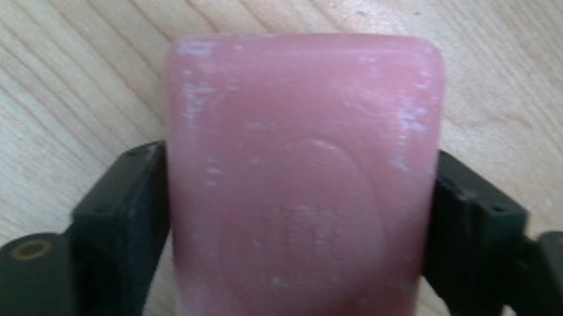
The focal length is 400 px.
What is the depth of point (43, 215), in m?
0.103
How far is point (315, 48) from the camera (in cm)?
6.1
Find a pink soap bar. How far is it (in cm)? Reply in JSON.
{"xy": [304, 112], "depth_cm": 6.1}
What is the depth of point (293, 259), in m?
0.067
